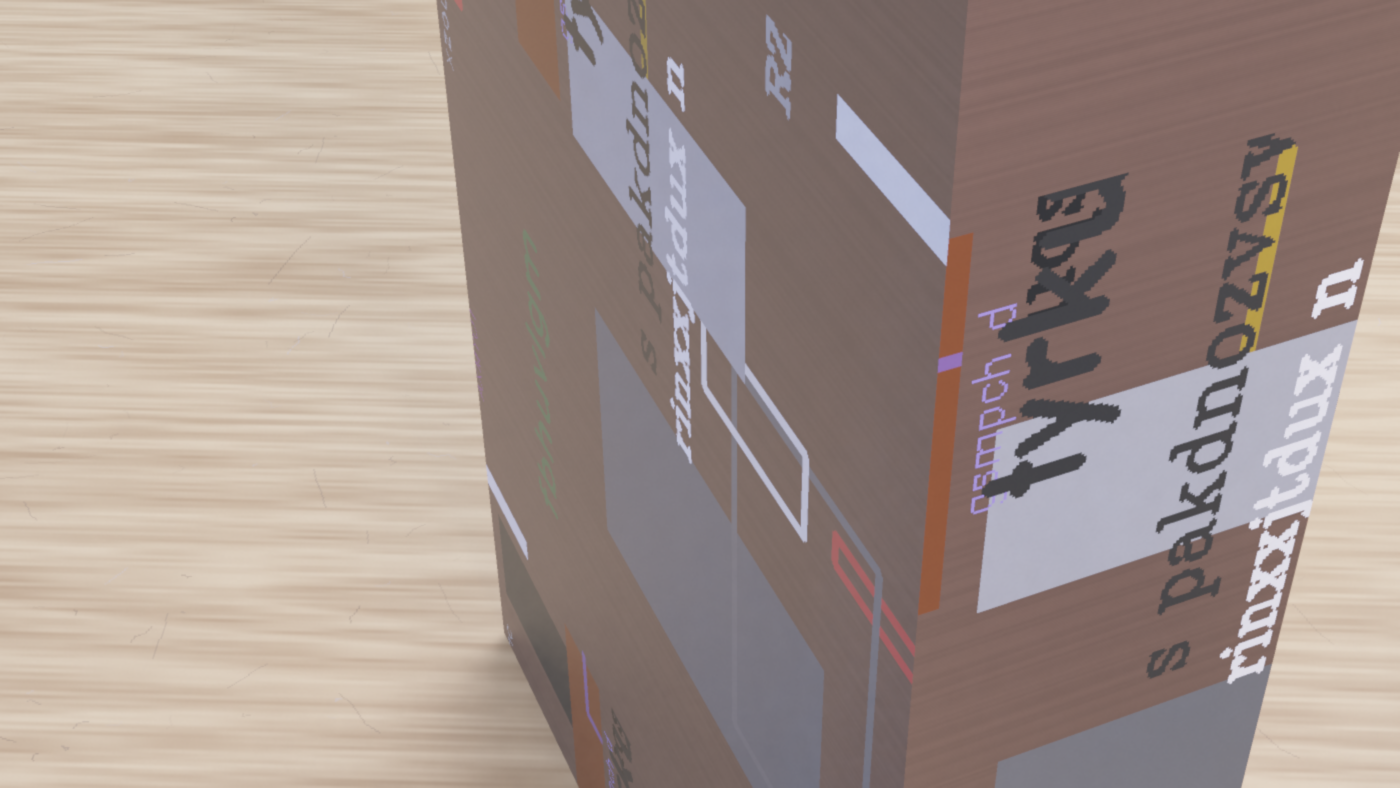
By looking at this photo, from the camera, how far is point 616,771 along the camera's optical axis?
42.1cm

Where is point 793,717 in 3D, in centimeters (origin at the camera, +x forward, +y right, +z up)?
(29.7, 1.3, -4.6)

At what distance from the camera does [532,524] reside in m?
0.433

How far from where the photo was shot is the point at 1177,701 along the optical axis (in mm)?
275

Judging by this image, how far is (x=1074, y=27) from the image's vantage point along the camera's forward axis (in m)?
0.195

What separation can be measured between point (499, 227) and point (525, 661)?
133mm

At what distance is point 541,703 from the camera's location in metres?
0.478

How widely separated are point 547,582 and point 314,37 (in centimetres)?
33.7

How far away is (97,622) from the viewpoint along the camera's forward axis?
1.655ft

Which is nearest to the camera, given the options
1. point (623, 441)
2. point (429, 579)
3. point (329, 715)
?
point (623, 441)

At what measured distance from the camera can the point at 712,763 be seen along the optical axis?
34.7 centimetres

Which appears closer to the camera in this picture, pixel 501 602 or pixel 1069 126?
pixel 1069 126

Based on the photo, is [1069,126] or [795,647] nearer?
[1069,126]

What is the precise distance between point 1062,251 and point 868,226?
2.2 centimetres

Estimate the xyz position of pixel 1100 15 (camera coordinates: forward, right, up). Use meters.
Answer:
(0.196, 0.038, 0.036)

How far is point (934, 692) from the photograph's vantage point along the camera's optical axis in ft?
0.825

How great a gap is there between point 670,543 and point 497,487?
5.12 inches

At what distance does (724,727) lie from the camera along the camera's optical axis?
0.334 m

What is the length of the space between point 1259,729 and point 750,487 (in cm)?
23.2

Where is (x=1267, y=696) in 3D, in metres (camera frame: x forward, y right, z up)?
(0.482, 0.132, -0.070)

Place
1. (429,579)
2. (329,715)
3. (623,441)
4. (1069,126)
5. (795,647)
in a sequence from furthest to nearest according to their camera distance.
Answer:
1. (429,579)
2. (329,715)
3. (623,441)
4. (795,647)
5. (1069,126)

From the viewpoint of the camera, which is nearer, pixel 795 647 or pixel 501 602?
pixel 795 647

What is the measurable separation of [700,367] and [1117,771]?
8.0cm
